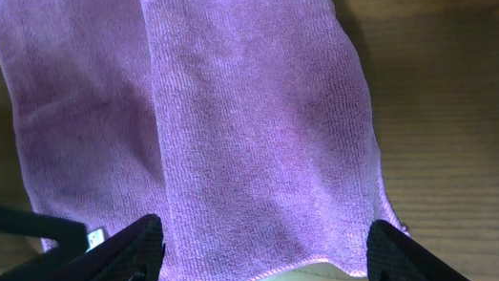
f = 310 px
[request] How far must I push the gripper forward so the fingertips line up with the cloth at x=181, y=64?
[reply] Roughly 112 millimetres.
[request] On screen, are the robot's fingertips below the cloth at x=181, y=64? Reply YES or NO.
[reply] YES.
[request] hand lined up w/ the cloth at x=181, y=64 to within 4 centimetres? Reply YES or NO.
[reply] NO.
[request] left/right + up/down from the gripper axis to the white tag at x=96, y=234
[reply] The gripper should go 113 millimetres left and 79 millimetres down.
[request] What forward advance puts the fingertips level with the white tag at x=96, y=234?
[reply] 86 millimetres more.
